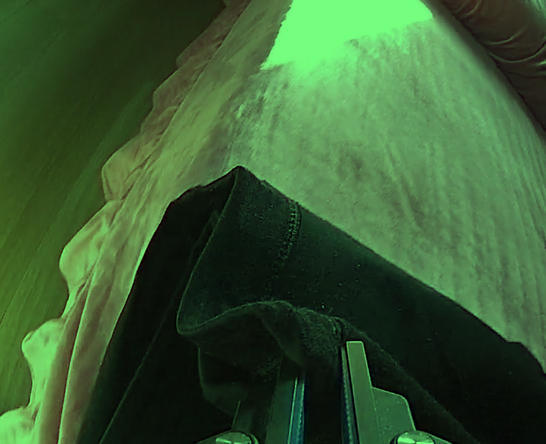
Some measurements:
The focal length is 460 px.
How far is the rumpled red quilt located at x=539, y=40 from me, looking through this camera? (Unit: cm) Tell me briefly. It's about 91.6 centimetres away.
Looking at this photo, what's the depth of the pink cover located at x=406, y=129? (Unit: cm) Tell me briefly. 44.8 centimetres, roughly.
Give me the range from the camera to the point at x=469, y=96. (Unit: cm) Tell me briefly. It's 65.5 centimetres away.
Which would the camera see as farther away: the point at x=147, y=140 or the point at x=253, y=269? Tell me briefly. The point at x=147, y=140, I'd say.
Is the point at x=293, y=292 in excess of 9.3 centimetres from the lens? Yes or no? yes
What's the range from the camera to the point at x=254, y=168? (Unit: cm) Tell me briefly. Around 30.2 centimetres.
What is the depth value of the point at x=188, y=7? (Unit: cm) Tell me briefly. I'd say 108.0 centimetres.
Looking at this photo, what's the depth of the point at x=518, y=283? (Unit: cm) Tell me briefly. Close to 45.5 centimetres.
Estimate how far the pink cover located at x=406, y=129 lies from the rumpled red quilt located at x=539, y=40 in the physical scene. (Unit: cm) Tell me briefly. approx 78.0 centimetres
